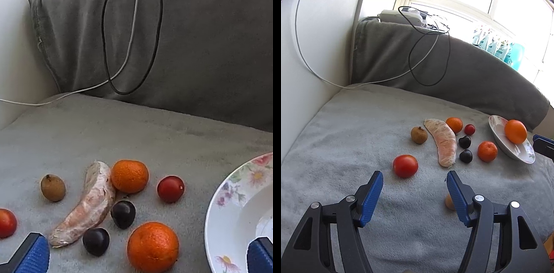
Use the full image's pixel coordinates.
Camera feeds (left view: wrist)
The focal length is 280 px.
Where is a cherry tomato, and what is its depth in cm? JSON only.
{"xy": [170, 189], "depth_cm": 25.6}
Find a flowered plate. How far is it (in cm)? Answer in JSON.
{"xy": [239, 194], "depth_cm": 22.6}
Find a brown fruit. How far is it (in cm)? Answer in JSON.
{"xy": [54, 188], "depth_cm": 28.4}
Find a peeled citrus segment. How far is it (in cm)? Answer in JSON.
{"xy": [85, 213], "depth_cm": 25.1}
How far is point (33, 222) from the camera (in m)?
0.273
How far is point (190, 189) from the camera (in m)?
0.271
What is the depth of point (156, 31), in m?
0.333
